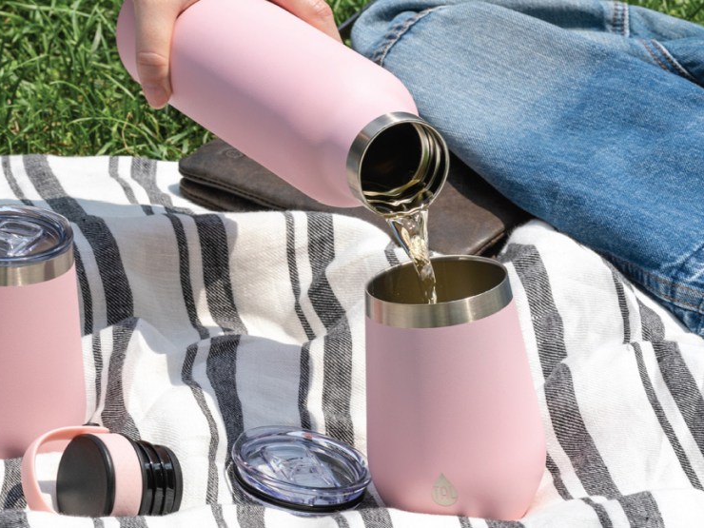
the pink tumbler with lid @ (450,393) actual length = 12 cm
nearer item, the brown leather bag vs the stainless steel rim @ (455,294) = The stainless steel rim
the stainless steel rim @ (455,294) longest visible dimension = 7 cm
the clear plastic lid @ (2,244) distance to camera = 90 cm
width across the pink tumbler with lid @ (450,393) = 8 cm
